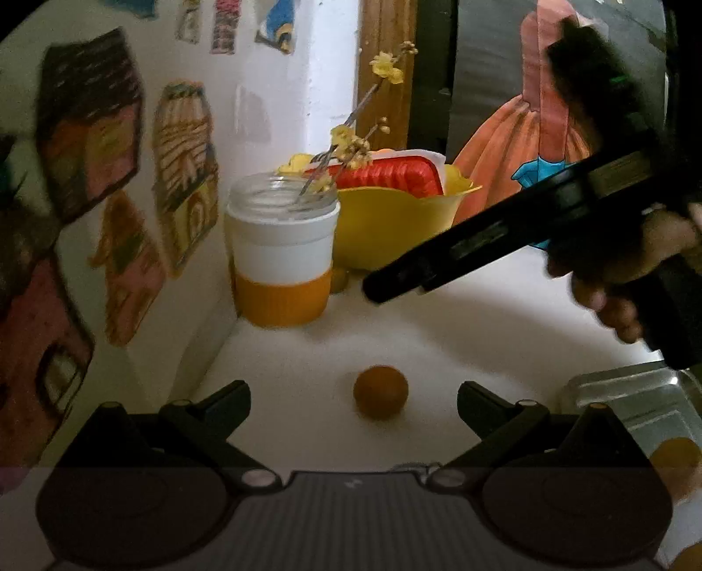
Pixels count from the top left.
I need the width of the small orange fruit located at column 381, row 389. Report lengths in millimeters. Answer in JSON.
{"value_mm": 32}
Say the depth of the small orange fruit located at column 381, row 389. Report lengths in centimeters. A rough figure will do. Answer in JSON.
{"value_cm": 18}
